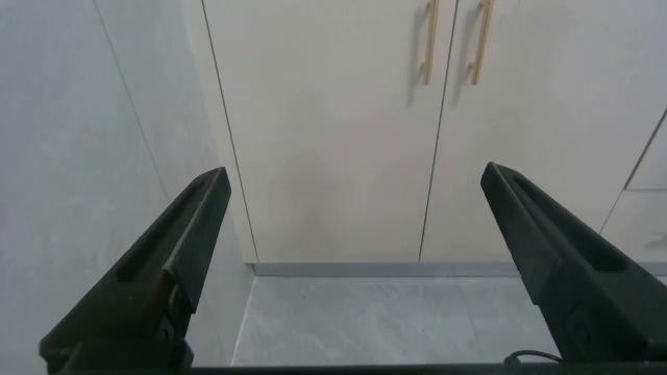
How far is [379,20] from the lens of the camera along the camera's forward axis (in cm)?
52.9

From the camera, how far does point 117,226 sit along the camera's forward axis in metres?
0.407

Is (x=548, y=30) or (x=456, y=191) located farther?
(x=456, y=191)

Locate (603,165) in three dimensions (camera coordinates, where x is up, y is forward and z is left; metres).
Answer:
(0.056, 0.675, -0.545)

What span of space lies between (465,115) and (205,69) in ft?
1.520

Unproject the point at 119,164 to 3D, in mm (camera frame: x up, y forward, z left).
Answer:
(35, 411, 259)

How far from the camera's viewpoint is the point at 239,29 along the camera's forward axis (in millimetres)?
541

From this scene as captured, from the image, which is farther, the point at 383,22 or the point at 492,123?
the point at 492,123

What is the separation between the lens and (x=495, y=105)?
0.607 m

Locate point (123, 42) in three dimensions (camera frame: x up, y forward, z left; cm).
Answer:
(18.6, 41.7, 25.8)

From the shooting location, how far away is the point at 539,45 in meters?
0.549

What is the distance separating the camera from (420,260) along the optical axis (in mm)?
831

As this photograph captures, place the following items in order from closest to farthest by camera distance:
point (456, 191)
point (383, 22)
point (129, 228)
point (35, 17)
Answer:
point (35, 17), point (129, 228), point (383, 22), point (456, 191)

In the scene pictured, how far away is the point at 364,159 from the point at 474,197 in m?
0.255

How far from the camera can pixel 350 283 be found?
91.8 cm

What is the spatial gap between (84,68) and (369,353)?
733 mm

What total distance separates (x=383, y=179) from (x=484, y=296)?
0.456 meters

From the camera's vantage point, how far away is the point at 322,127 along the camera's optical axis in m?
0.632

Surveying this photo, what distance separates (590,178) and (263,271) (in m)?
0.795

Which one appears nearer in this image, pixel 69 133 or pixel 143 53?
pixel 69 133

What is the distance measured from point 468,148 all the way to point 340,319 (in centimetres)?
50.0

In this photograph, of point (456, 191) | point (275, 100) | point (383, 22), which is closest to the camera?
point (383, 22)

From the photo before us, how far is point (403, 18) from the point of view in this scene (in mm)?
528
